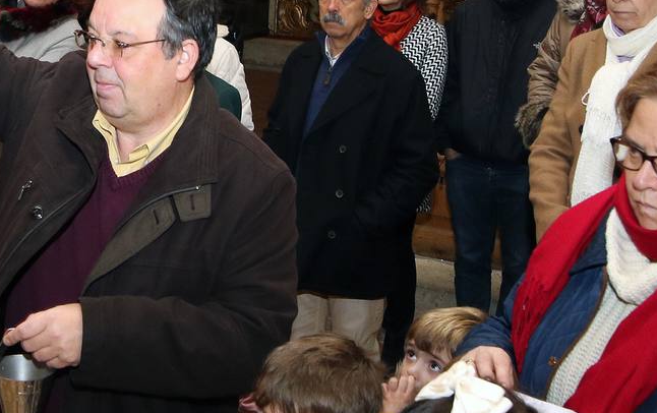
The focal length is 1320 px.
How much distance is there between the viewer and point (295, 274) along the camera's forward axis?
2661mm

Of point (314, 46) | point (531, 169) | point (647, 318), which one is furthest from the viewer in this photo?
point (314, 46)

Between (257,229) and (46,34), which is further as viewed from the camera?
(46,34)

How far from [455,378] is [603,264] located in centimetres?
48

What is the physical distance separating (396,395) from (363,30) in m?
2.07

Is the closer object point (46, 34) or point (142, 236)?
point (142, 236)

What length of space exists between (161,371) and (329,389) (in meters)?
0.32

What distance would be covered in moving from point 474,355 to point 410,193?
2352 millimetres

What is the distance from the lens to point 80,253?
2.61 m

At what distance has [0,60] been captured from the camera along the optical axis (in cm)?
272

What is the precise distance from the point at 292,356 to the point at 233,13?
15.7 feet

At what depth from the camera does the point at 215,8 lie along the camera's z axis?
264 cm

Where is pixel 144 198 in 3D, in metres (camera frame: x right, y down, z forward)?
(-0.35, -0.01, 2.51)

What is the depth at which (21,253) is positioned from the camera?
250 centimetres

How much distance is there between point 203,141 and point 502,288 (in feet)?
9.01

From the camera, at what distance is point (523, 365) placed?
2.52 metres

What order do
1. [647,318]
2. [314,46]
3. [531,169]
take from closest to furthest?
[647,318] < [531,169] < [314,46]

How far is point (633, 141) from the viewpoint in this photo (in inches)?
89.7

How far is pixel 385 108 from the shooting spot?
4763 millimetres

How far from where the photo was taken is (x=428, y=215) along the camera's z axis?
21.1 feet

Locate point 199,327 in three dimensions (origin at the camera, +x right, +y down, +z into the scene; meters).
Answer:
(-0.24, 0.23, 2.51)

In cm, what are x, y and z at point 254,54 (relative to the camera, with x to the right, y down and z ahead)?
(-64, -132, 1143)

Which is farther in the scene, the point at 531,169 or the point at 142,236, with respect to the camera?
the point at 531,169
